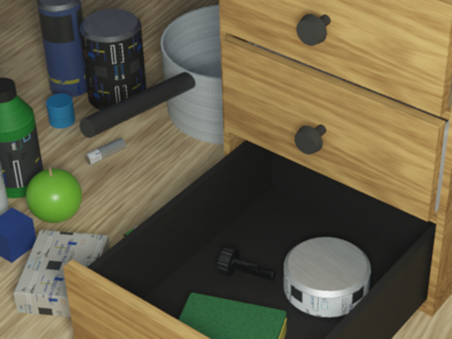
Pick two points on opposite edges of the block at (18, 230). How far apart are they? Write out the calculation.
Real span ≈ 5.0 cm
Edges: (18, 210), (18, 258)
Apparent span = 258 - 210 = 48 px
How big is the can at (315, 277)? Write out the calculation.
Real span ≈ 8.3 cm
Edges: (284, 277), (369, 277)
Apparent span = 369 - 284 = 85 px
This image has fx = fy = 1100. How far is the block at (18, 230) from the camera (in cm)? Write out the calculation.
Distance = focal length · real span / apparent span = 1100 · 5.0 / 48 = 114.6 cm
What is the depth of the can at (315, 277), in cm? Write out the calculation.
Distance = focal length · real span / apparent span = 1100 · 8.3 / 85 = 107.4 cm
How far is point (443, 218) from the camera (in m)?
1.002
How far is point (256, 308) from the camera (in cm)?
104.3
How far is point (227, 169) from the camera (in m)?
1.133
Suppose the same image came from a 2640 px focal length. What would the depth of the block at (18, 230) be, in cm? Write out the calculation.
Distance = focal length · real span / apparent span = 2640 · 5.0 / 48 = 275.0 cm
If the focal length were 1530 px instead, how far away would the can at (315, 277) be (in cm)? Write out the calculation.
Distance = focal length · real span / apparent span = 1530 · 8.3 / 85 = 149.4 cm
